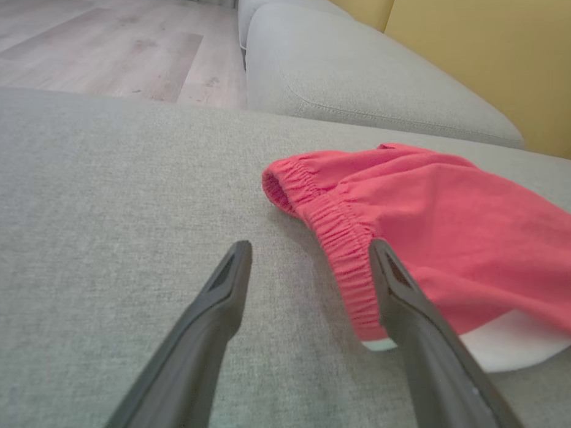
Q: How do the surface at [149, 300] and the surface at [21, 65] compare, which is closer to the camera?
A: the surface at [149, 300]
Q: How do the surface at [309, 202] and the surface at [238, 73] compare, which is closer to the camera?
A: the surface at [309, 202]
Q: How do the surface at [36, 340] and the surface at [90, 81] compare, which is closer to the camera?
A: the surface at [36, 340]
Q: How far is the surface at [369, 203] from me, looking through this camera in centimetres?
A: 13.5 cm
